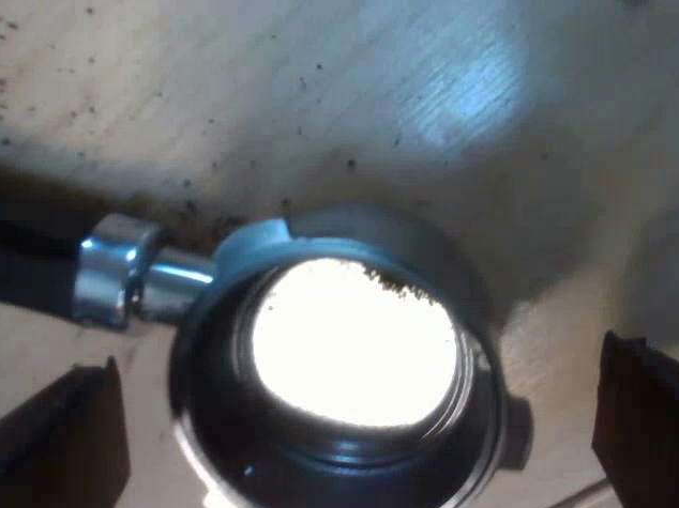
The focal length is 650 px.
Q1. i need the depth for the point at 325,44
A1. 133 millimetres

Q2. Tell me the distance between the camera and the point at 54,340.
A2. 179 millimetres

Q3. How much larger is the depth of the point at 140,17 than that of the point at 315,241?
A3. 37 millimetres

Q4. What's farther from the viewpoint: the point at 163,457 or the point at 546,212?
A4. the point at 163,457

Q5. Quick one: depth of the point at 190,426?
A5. 118 millimetres

